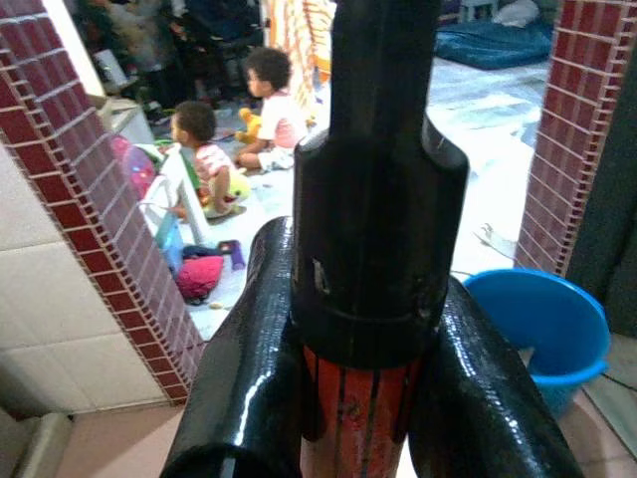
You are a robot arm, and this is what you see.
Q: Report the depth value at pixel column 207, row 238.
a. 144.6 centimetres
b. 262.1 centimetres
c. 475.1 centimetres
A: a. 144.6 centimetres
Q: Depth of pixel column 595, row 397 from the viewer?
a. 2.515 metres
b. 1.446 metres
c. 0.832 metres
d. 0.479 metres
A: c. 0.832 metres
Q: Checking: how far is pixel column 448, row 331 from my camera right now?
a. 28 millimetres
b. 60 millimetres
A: b. 60 millimetres
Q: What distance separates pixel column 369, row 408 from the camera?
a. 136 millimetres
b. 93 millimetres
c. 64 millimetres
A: c. 64 millimetres
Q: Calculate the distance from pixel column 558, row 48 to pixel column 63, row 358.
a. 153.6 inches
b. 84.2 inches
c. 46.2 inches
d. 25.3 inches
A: c. 46.2 inches
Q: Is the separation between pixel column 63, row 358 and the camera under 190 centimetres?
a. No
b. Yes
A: b. Yes
